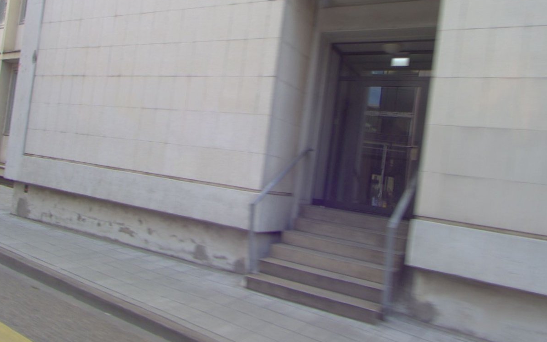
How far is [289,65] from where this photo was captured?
21.0 ft

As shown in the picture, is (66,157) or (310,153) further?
(66,157)

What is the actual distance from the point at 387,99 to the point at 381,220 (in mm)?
5875

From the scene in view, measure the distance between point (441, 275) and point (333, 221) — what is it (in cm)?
190

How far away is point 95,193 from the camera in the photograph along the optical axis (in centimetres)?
741

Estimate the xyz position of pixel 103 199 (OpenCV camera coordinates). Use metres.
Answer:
(-2.83, 0.46, 7.30)

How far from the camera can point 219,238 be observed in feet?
21.0

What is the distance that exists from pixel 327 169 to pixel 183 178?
260 cm

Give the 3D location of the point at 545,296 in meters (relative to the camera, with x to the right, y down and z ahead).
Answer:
(2.63, 1.17, 4.59)

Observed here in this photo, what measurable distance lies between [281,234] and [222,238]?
846 mm

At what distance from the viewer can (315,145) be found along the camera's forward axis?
7.25 metres

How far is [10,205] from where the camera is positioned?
9772 millimetres

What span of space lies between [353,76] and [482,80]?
3.06 meters

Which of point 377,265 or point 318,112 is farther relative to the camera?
point 318,112

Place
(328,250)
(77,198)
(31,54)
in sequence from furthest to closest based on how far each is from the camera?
1. (31,54)
2. (77,198)
3. (328,250)

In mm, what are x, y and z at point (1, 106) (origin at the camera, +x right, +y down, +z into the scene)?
(-9360, -2144, 14790)

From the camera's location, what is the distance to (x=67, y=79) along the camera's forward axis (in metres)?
8.02

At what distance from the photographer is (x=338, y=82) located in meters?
7.94

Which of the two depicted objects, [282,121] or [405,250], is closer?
[405,250]

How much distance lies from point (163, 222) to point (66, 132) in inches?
108

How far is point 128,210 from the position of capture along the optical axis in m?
7.24

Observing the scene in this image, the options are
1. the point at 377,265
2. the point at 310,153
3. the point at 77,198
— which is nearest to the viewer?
the point at 377,265

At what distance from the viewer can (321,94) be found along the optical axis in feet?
24.0
